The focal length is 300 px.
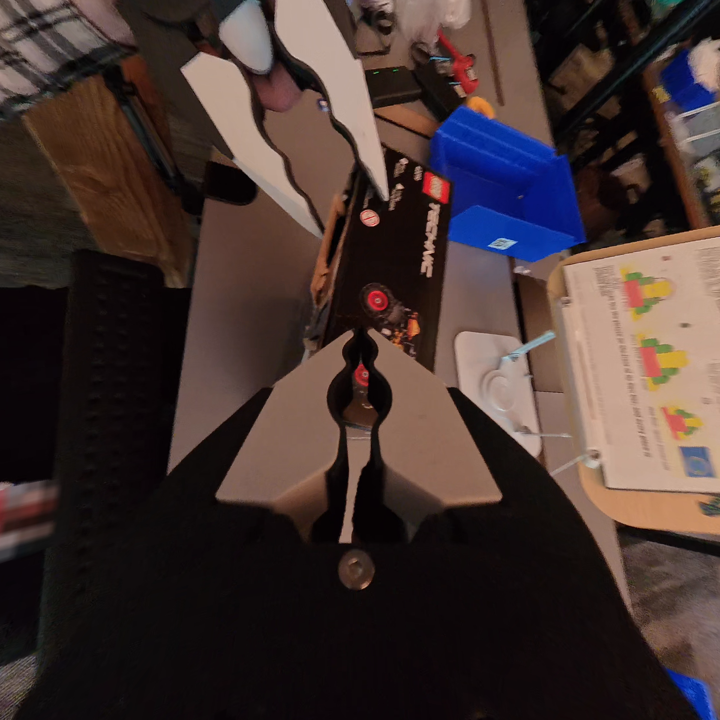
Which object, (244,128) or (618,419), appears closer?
(244,128)

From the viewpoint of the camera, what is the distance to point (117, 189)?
62.8 centimetres

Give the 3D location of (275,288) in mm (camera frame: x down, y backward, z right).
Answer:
(-102, -433, -121)

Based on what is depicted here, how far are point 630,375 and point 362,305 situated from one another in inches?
14.72

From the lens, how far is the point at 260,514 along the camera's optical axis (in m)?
0.061

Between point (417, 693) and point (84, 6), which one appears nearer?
point (417, 693)

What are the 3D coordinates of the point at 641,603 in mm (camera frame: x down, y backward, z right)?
(1267, -1573, 1464)

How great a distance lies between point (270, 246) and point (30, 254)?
3.330ft

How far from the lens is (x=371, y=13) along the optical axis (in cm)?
59.1

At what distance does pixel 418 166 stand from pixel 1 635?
2.059 feet

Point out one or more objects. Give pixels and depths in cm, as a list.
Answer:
- box (389, 272): 17.9 cm

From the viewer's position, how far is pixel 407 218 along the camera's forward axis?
0.626ft

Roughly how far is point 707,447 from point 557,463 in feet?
0.875

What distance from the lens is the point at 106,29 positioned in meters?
0.200

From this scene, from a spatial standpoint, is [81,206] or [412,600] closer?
[412,600]

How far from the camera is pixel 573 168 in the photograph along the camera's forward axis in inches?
84.07

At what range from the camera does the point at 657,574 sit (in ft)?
5.497

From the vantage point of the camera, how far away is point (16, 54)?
211 millimetres
